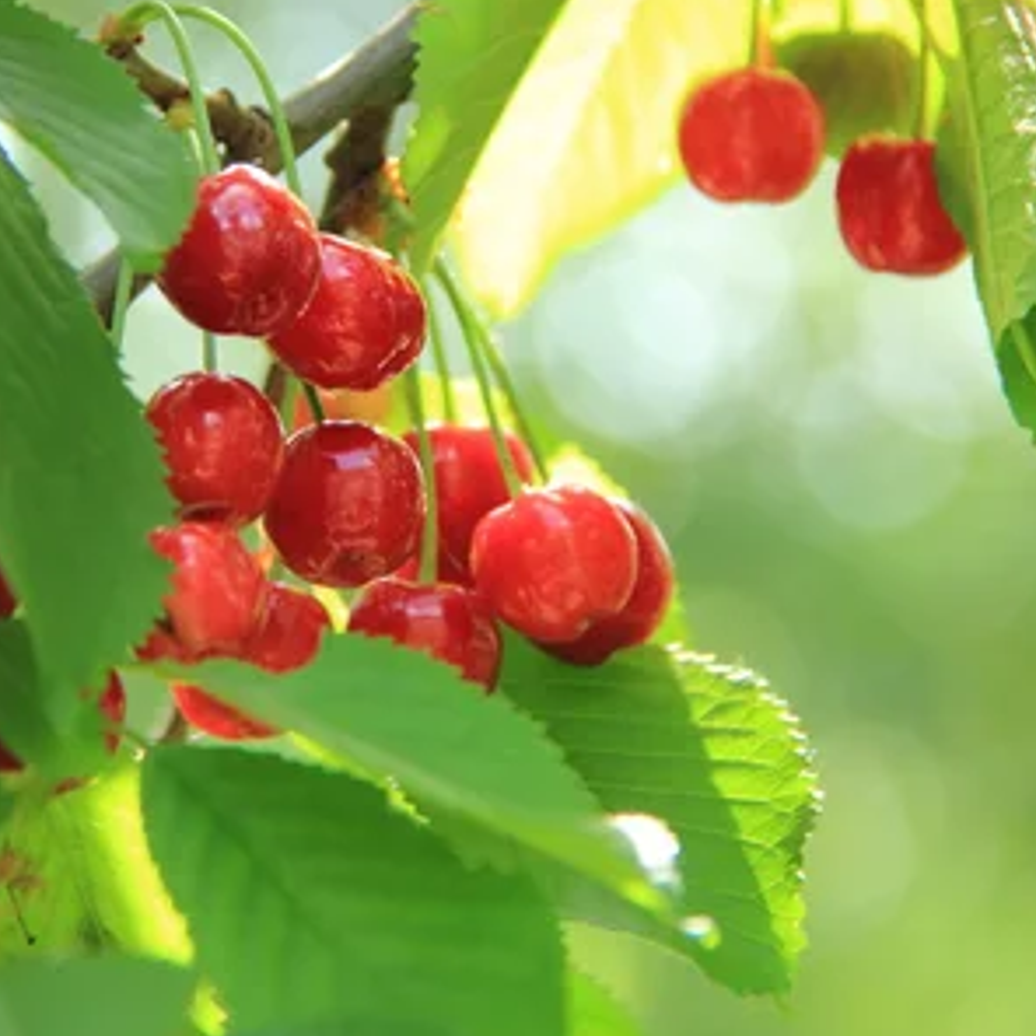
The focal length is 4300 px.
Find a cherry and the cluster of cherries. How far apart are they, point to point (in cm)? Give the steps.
Cherry: at (243, 253), depth ≈ 54.2 cm
Cluster of cherries: at (789, 155), depth ≈ 67.1 cm
Gap in the image plane ≈ 8.4 cm
Depth gap = 67.1 - 54.2 = 12.9 cm
Total distance = √(gap in the image plane² + depth gap²) = √(8.4² + 12.9²) = 15.4 cm
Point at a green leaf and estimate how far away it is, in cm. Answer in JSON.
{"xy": [15, 386], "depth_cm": 48.4}
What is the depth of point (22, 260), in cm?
49.6
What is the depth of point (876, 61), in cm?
68.9
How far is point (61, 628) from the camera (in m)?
0.474
